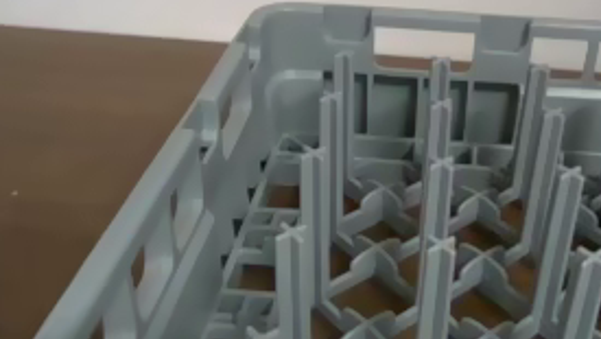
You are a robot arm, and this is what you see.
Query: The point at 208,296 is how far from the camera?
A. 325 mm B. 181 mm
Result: A
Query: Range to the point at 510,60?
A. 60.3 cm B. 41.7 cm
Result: B
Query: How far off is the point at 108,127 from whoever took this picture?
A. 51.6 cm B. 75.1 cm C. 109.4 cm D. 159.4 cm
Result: A
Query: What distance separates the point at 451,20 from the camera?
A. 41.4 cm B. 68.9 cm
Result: A
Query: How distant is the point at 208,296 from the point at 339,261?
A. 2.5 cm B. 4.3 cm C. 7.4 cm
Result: C
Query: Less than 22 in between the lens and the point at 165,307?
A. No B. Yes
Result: B
